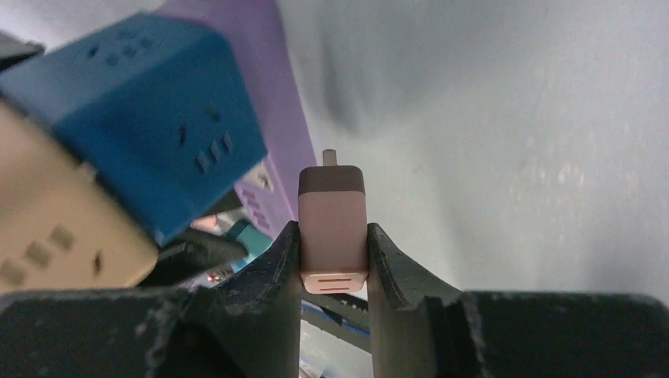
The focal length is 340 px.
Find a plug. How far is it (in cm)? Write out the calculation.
Location: (330, 200)
Edges: (330, 149), (335, 292)
Size in pixels = √((335 - 330)² + (292 - 149)²) = 143 px
Real size ≈ 5.9 cm
Distance = focal length · real size / size in pixels = 340 · 5.9 / 143 = 14.0 cm
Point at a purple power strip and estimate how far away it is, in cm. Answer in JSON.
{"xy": [247, 20], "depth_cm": 13.8}
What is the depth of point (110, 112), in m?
0.101
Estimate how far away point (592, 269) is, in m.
0.148
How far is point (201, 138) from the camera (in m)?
0.124
